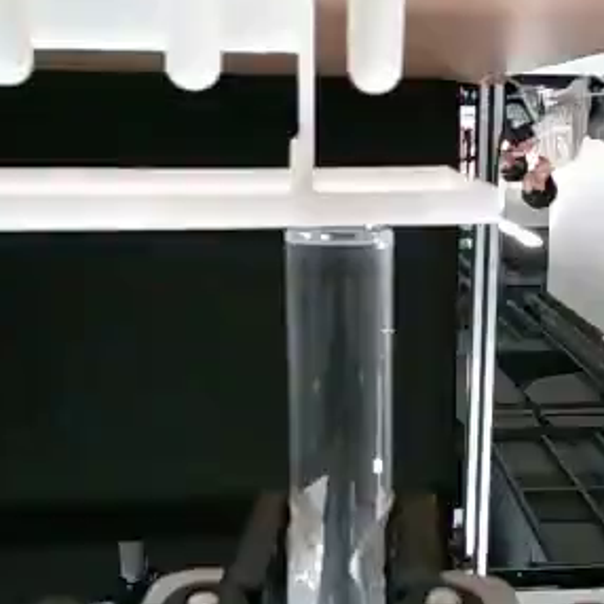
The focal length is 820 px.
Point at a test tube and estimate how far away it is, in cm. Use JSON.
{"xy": [338, 269], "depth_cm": 13.3}
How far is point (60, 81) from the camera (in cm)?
129.3
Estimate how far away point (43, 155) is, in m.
1.304
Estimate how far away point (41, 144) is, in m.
1.301
